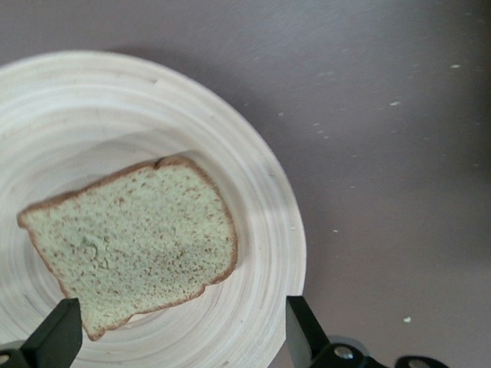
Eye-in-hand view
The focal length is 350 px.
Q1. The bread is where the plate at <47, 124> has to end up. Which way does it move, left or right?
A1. Right

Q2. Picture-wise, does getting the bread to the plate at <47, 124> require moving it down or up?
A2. Up

